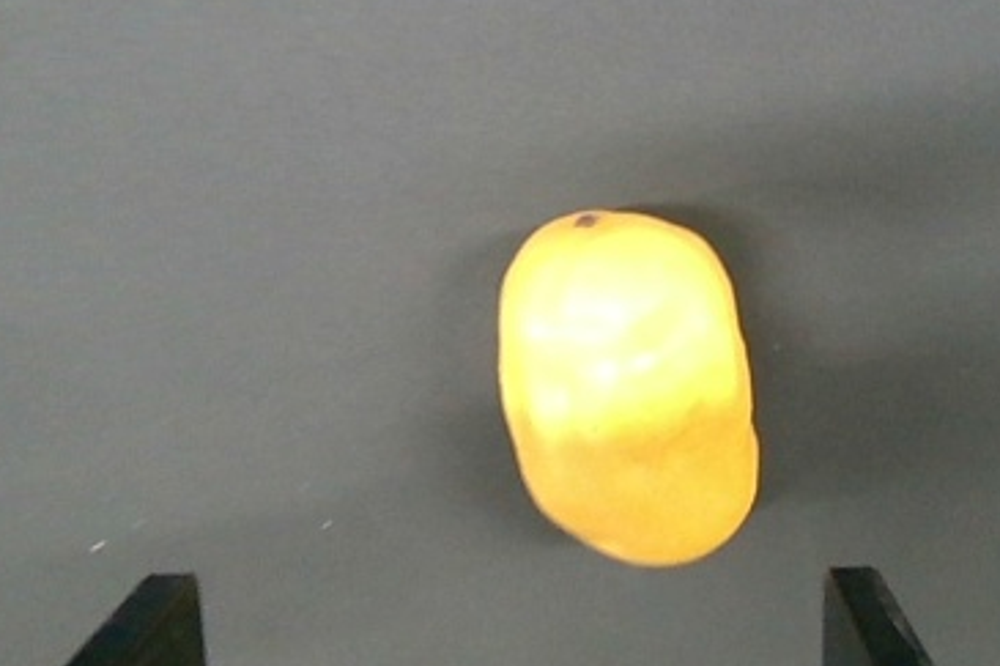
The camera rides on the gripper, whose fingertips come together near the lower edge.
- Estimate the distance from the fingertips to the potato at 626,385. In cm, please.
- 7.7 cm
